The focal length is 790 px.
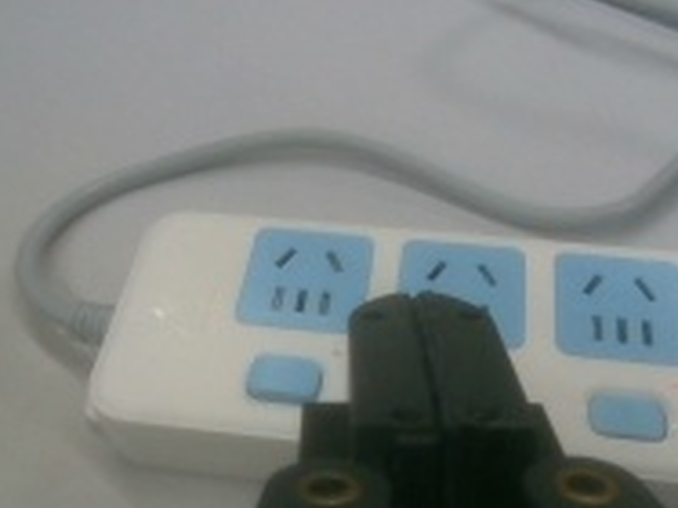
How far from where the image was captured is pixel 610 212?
261 millimetres

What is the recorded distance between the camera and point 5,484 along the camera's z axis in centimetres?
21.3

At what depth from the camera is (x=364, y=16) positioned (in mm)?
347

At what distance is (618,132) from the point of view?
0.295 meters

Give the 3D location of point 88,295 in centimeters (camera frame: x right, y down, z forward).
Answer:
(-8.1, 1.4, 25.4)

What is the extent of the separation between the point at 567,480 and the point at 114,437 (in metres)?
0.154

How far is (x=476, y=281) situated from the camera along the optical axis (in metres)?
0.215

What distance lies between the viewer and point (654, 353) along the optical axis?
19.8 centimetres

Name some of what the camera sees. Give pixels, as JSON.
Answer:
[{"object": "power strip", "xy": [538, 379]}]

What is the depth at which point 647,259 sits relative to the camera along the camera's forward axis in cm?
21.8

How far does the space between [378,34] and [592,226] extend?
0.131 metres

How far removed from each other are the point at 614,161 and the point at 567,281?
3.55 inches

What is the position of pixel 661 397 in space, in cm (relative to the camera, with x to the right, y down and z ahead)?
(7.9, 3.5, 19.1)

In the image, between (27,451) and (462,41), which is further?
(462,41)

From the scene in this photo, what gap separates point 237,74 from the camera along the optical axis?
1.065ft

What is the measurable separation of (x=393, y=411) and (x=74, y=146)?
0.805ft

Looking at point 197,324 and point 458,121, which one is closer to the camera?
point 197,324

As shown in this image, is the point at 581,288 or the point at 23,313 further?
the point at 23,313
